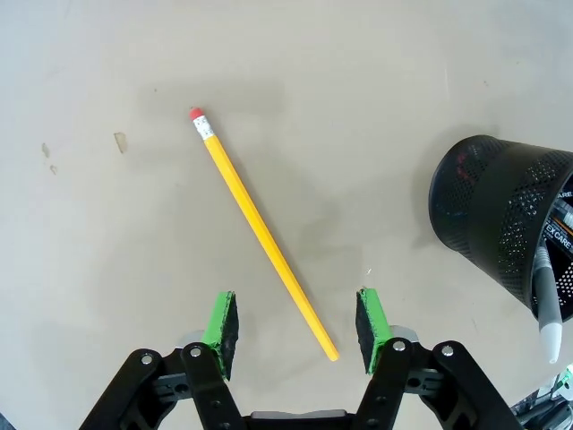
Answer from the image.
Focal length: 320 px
[INFO] pixel x=392, y=64 depth value: 0.16 m.
[INFO] pixel x=443, y=33 z-depth: 0.16 m.
[INFO] Distance (pixel x=248, y=63, pixel x=235, y=150): 0.05 m.
[INFO] line length pixel x=373, y=253 to pixel x=392, y=64: 0.11 m.
[INFO] distance from pixel x=522, y=123 to pixel x=10, y=255: 0.39 m.
